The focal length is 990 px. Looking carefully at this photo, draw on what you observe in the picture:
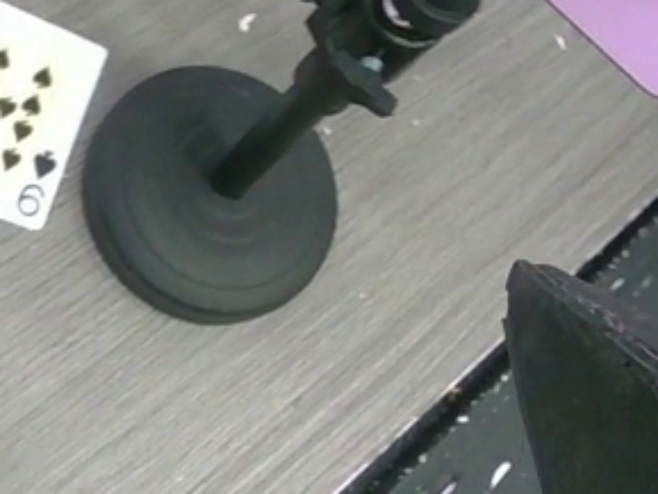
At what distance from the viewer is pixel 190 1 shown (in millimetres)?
440

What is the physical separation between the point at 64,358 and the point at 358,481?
138mm

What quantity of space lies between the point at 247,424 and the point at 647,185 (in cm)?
26.5

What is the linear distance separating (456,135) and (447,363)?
0.112 metres

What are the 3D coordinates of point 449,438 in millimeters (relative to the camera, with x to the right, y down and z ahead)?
(52, 84, 455)

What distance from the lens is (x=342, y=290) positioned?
446 mm

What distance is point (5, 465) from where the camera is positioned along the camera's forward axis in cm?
36.6

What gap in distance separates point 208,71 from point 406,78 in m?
0.111

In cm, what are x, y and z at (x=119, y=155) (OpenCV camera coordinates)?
(-8.6, -3.7, 39.6)

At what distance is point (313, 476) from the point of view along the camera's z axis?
42.2 centimetres

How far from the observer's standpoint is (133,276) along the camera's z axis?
1.290ft

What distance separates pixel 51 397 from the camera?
379 millimetres

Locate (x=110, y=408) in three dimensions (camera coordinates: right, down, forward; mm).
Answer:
(-87, 63, 388)

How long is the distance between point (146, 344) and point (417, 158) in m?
0.164

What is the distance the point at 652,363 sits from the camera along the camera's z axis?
10.3 centimetres

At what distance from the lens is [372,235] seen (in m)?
0.459

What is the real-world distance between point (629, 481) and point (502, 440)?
0.367m

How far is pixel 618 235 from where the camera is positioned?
0.534 metres
